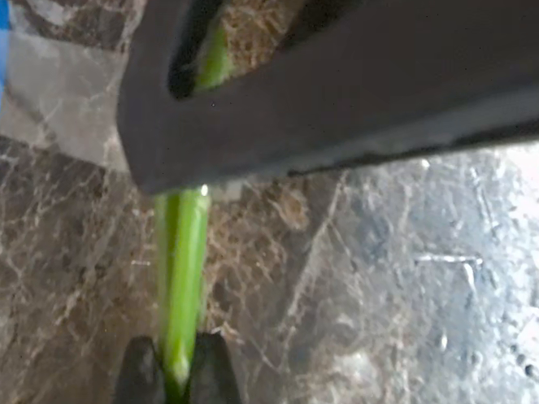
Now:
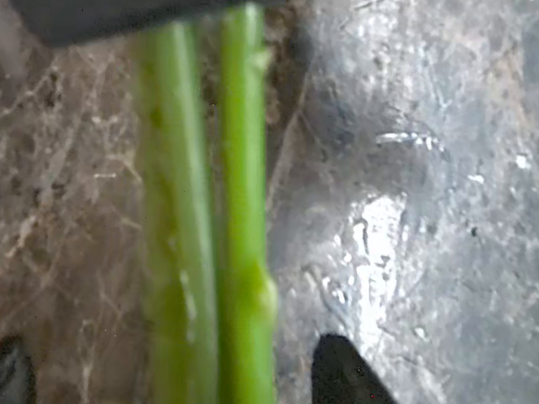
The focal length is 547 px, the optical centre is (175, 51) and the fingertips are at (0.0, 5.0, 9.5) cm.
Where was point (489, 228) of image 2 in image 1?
out of view
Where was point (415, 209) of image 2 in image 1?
[455, 334]
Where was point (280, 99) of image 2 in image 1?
[309, 207]
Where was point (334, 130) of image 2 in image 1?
[366, 242]
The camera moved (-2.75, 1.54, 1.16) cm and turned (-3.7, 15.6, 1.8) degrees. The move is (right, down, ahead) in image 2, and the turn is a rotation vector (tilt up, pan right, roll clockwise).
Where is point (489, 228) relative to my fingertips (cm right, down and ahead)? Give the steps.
In image 1: out of view, so can't triangulate
Depth by eye: about 13.2 cm
Right of the camera: about 7.6 cm
Down from the camera: about 4.0 cm
Offset = (right, down, depth) - fingertips = (7.6, 4.0, 13.2) - (0.0, 5.0, 9.5) = (7.6, -1.0, 3.7) cm
Would closing now pinch that exact spot? no
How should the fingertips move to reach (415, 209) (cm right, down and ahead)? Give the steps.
In image 1: (455, 334)
Lens distortion: small
With the camera's turn undone = (455, 334) rotated by (3.7, -15.6, -1.8) degrees = (288, 262)
Parallax in x = 288 - 415 = -127 px
Pixels from centre = 288 - 175 = 113 px
Depth = (focal length * move right - pixels from centre * move ahead) / parallax = (547 * (-2.75) - 113 * 1.16) / (-127) = (-1504.25 - 131.08) / (-127) = -1635.33 / (-127) = 12.9 cm
Right of the camera: about 5.6 cm
Down from the camera: about 3.5 cm
Offset = (right, down, depth) - fingertips = (5.6, 3.5, 12.9) - (0.0, 5.0, 9.5) = (5.6, -1.5, 3.4) cm
Would closing now pinch that exact spot? no
